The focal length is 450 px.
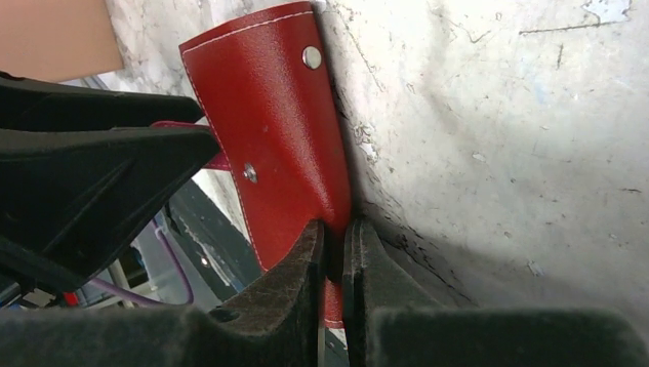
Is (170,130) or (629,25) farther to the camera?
(170,130)

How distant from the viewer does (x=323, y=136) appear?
13.2 cm

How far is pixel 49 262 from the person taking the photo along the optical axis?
18.2 centimetres

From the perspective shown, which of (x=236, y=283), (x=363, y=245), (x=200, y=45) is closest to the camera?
(x=363, y=245)

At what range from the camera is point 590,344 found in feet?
0.100

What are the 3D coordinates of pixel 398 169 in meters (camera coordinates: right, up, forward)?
(0.021, 0.004, 0.127)

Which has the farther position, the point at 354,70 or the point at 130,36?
the point at 130,36

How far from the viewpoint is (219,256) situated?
35.0cm

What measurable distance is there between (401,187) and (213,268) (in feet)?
0.909

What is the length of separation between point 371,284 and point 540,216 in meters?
0.039

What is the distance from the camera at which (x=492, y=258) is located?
0.108 metres

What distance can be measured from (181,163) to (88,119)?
52 mm

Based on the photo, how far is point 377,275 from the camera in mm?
94

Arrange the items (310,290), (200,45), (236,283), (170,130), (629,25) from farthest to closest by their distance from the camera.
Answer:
1. (236,283)
2. (170,130)
3. (200,45)
4. (310,290)
5. (629,25)

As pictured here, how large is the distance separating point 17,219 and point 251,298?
0.454ft

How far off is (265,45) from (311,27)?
0.046ft

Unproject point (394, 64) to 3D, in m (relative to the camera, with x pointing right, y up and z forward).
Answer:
(0.018, 0.031, 0.113)

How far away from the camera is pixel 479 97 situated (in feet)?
0.307

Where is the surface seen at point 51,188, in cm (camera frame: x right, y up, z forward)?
(-10.4, -0.2, 17.8)

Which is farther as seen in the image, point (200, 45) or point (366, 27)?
point (200, 45)

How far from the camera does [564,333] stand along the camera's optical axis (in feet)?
0.102

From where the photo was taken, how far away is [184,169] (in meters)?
0.202

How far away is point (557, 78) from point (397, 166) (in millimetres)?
56
